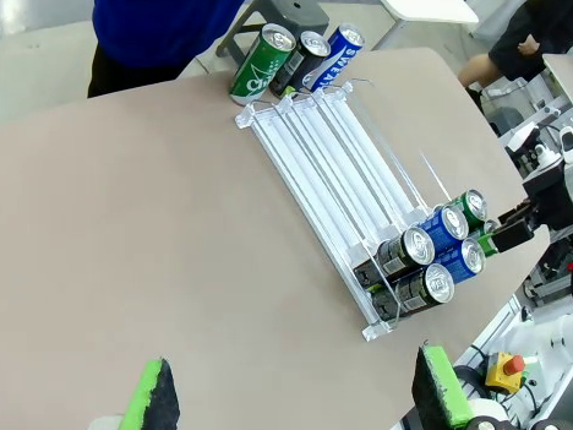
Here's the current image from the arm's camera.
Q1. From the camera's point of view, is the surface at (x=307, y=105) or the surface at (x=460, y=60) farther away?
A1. Between the surface at (x=460, y=60) and the surface at (x=307, y=105), the one lying at greater depth is the surface at (x=460, y=60).

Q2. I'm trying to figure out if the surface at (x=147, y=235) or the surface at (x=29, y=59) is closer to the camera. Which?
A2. Depth-wise, of the surface at (x=147, y=235) and the surface at (x=29, y=59), the nearer is the surface at (x=147, y=235).

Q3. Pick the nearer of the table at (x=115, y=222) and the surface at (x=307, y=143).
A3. Out of the table at (x=115, y=222) and the surface at (x=307, y=143), closest to the camera is the table at (x=115, y=222).

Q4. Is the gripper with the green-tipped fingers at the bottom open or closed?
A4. Open

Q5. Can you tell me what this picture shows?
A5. A robot's view of a beige table holding a white slatted rack with drink cans at both ends, while a person in blue stands at the far side and other equipment sits to the right.

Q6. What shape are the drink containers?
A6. Cylindrical

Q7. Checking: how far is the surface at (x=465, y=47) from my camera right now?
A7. The depth at the surface at (x=465, y=47) is 349.5 cm.

